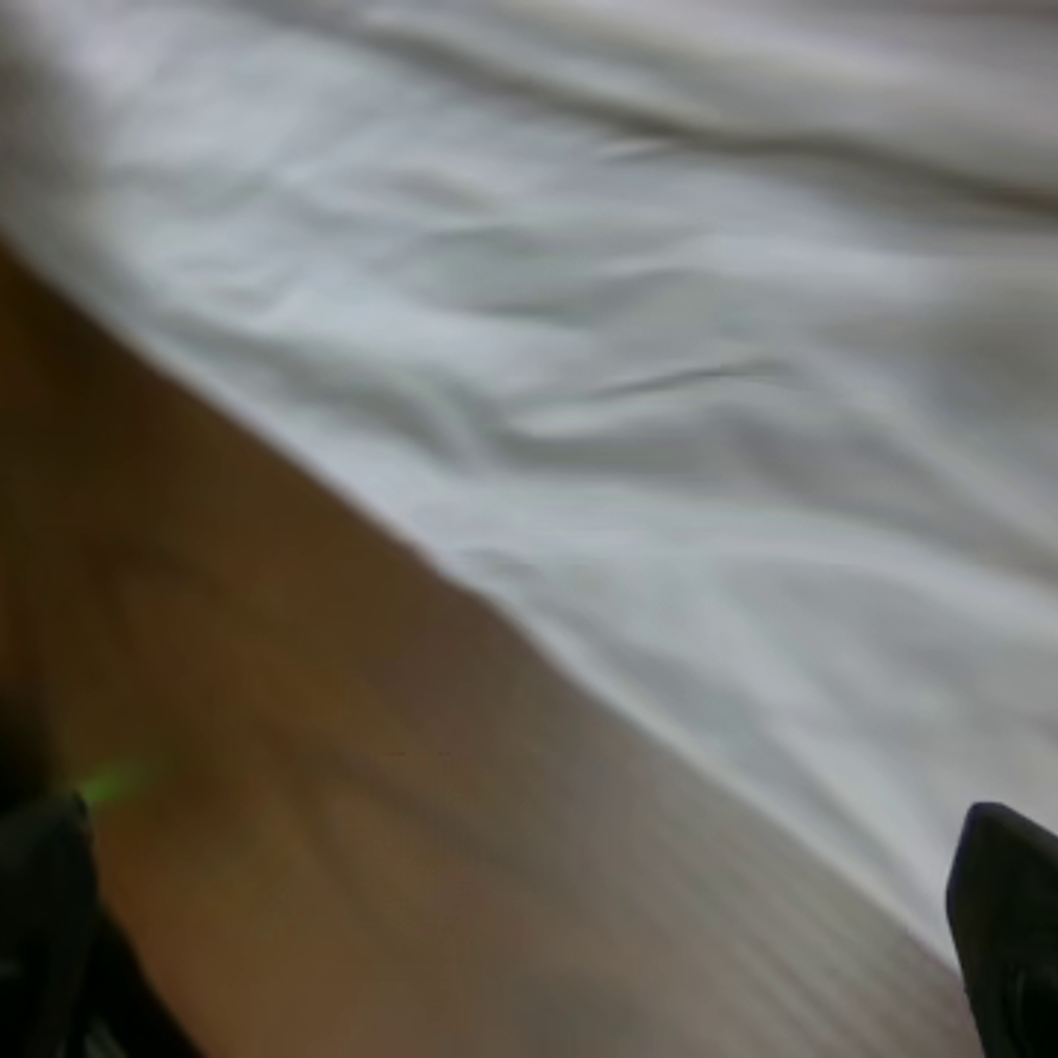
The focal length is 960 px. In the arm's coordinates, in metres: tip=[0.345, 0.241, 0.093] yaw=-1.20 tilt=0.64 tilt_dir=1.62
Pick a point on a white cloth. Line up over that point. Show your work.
White cloth: pixel (868, 339)
Going straight down, the gripper lands at: (835, 619)
Offset right in the picture ≈ 0.004 m
Offset up in the picture ≈ 0.050 m
Picture right, in the arm's axes = (cos(yaw), sin(yaw)) = (cos(-1.20), sin(-1.20)) = (0.362, -0.932)
Picture up, in the arm's axes = (-sin(yaw), cos(yaw)) = (0.932, 0.362)
Move = offset right · picture right + offset up · picture up = 0.004 · (0.362, -0.932) + 0.050 · (0.932, 0.362) = (0.048, 0.014) m
Target = tip + move = (0.345, 0.241) + (0.048, 0.014) = (0.393, 0.255) m
Length of the move = √(0.048² + 0.014²) = 0.050 m
Lined up to begin with (within 0.02 m)? 0.050 ≥ 0.02, so no
